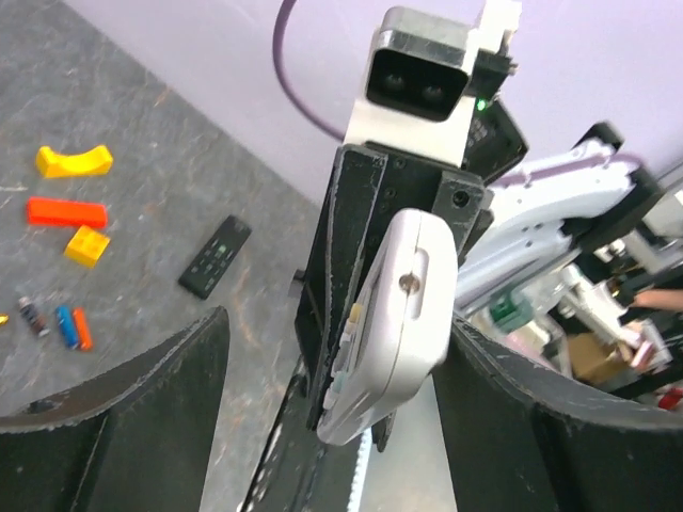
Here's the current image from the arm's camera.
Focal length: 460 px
estimated 3D distance, the point at x=295, y=472 to the point at x=621, y=97	68 centimeters
the point at x=25, y=484 depth from viewpoint	5 centimeters
the point at x=621, y=97 depth (from camera)	68 centimeters
the point at x=226, y=429 camera distance	48 centimeters
the point at x=25, y=484 ↔ the point at x=174, y=393 distance	4 centimeters
closest between the point at x=402, y=335 and the point at x=27, y=163	the point at x=402, y=335
camera-to-point at x=295, y=472 distance	50 centimeters
